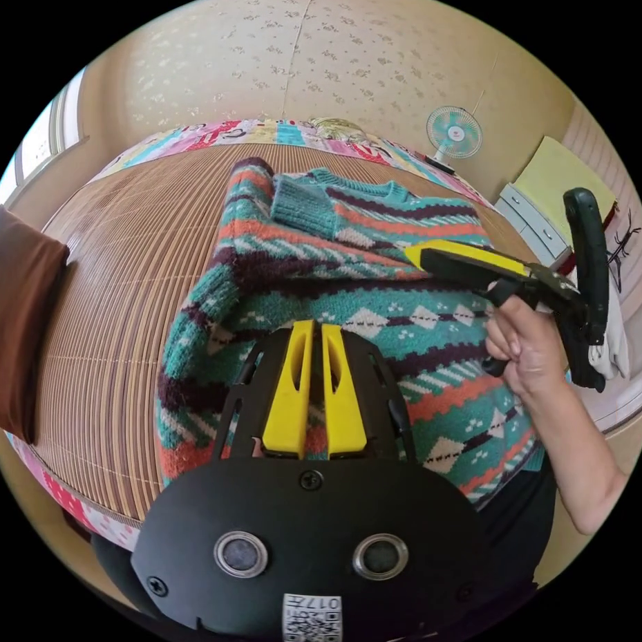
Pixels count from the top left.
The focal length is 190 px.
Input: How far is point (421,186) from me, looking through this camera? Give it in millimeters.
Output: 667mm
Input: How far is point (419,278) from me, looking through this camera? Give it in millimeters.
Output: 292mm
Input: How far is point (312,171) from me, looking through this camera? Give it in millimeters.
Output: 411mm
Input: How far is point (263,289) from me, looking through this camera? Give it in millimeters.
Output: 203mm
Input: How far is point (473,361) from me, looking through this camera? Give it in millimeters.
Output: 229mm
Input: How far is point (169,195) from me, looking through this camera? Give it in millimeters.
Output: 329mm
